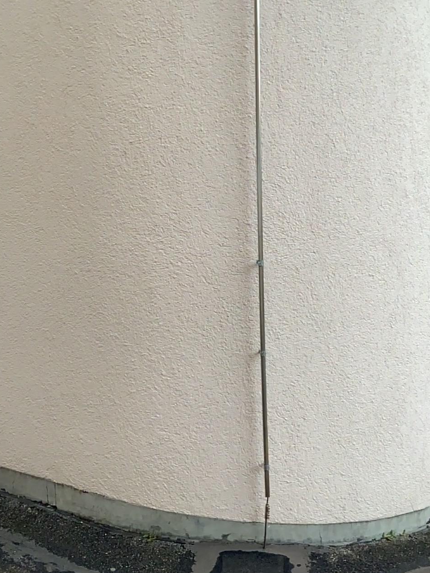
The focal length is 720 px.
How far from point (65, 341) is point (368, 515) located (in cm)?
168

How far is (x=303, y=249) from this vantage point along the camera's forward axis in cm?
325

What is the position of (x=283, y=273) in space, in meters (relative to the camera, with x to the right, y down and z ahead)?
(0.30, -0.06, 3.23)

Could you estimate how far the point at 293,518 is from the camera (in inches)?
134

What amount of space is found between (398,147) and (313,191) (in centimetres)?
56

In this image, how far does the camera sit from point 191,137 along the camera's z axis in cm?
317

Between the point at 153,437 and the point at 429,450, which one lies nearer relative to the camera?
the point at 153,437

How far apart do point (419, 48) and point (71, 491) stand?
2764mm

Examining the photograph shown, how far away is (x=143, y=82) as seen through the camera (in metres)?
3.17

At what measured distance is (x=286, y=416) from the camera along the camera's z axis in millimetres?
3322

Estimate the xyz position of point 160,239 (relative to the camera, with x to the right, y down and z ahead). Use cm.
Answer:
(-24, -21, 324)

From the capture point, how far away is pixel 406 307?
3.60 m

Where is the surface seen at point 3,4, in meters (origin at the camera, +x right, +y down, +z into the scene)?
(-1.02, -1.36, 3.41)

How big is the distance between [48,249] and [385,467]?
6.38 ft

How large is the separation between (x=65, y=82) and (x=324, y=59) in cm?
119

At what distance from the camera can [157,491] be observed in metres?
3.41

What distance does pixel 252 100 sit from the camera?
3.13 metres

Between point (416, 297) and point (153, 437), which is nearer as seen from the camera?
point (153, 437)

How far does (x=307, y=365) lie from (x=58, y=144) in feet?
5.07

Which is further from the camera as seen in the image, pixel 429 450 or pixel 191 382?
pixel 429 450

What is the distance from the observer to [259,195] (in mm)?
3166
